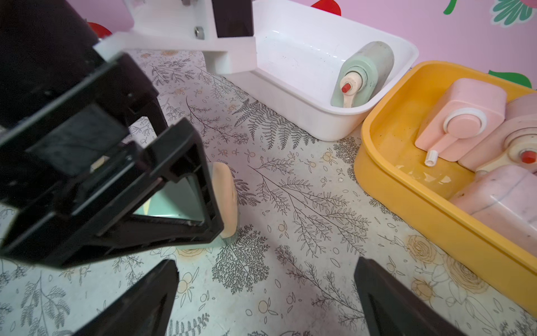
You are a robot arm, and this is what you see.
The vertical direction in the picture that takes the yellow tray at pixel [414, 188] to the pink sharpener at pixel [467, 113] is up.
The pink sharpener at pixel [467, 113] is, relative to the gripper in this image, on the right.
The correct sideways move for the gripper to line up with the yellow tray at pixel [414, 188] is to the right.
